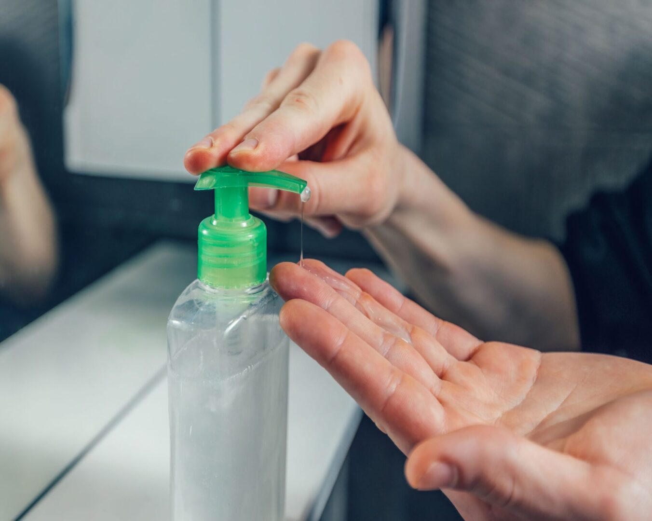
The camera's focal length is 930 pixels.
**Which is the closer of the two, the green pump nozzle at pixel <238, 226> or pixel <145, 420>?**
The green pump nozzle at pixel <238, 226>

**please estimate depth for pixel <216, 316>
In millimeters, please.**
425mm

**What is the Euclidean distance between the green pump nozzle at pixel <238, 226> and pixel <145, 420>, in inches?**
7.5in

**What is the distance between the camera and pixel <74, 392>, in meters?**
0.525m

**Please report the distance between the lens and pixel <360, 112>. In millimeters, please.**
555mm

